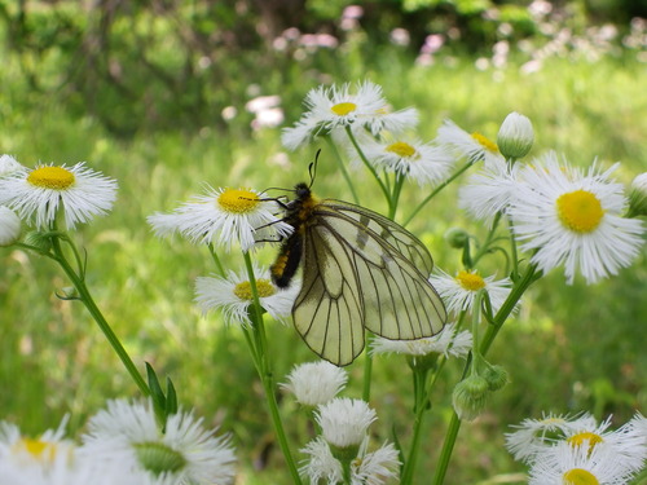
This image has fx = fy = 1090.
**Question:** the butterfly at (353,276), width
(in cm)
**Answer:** That'd be about 3.1 centimetres.

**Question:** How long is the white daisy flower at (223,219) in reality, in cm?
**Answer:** That's around 2.2 centimetres.

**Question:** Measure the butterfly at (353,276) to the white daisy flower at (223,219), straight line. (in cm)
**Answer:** Best guess: 2.6 centimetres.

